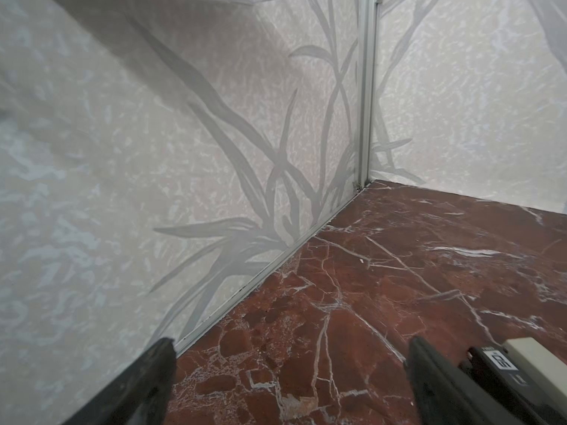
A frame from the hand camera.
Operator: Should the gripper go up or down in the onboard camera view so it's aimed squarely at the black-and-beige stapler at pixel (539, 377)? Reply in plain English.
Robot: To point straight at the black-and-beige stapler at pixel (539, 377), the robot's hand shifts in its camera picture down.
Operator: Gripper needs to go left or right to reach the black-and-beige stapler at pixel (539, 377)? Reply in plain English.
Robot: With the gripper as reference, the black-and-beige stapler at pixel (539, 377) sits to the right.
